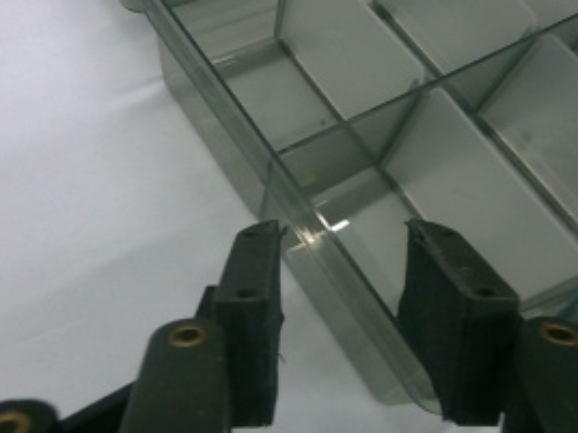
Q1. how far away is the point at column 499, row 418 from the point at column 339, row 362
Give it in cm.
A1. roughly 6.2 centimeters

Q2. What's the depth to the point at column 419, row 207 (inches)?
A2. roughly 5.9 inches

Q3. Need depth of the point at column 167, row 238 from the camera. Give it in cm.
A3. roughly 13.8 centimeters

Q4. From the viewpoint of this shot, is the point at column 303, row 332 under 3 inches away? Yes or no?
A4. no

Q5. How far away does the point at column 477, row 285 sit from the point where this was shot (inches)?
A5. roughly 2.7 inches

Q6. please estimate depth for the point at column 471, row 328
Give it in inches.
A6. roughly 2.6 inches

